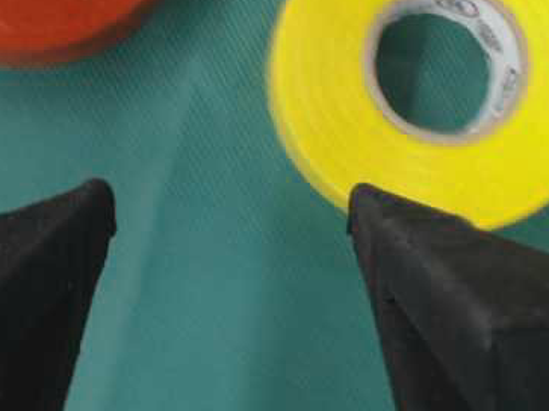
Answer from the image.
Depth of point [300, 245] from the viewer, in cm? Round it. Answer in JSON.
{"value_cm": 22}
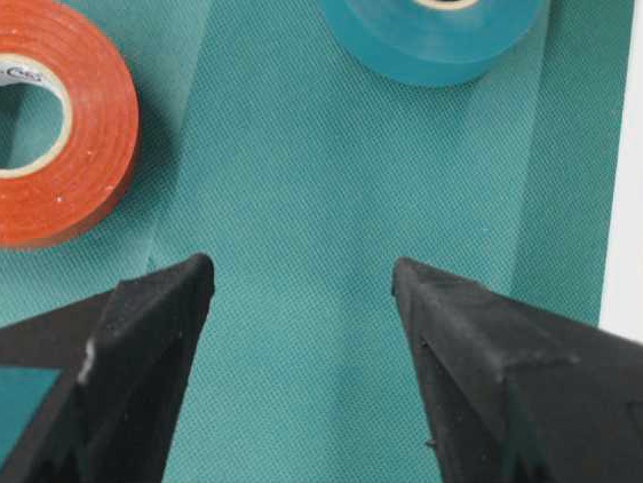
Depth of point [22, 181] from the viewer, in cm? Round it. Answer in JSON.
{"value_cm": 21}
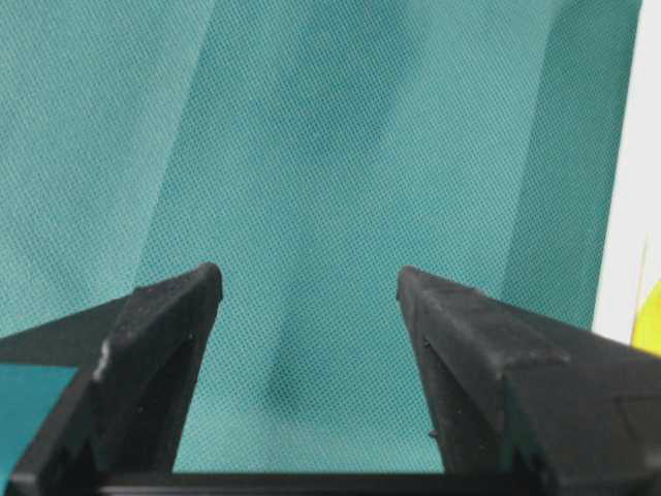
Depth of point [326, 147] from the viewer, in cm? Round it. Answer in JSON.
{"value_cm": 22}
